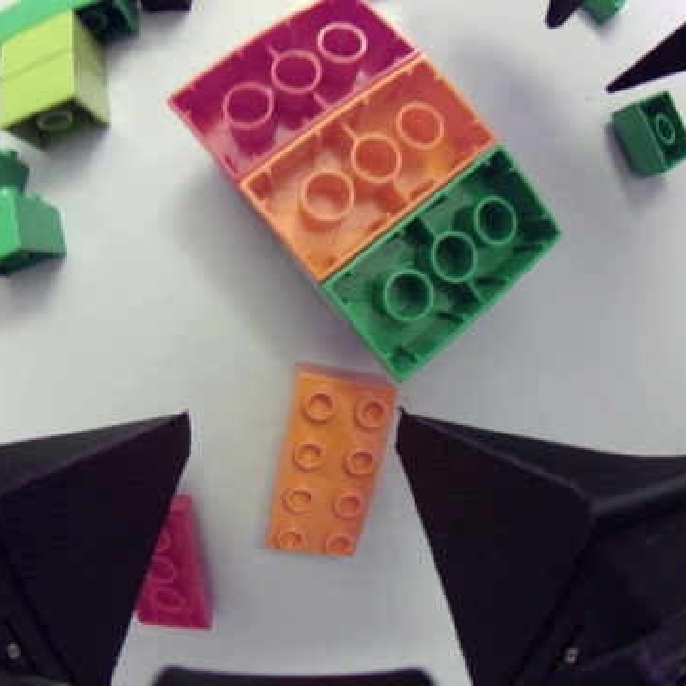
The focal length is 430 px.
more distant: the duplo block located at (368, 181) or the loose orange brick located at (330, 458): loose orange brick
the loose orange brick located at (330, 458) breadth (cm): 3.0
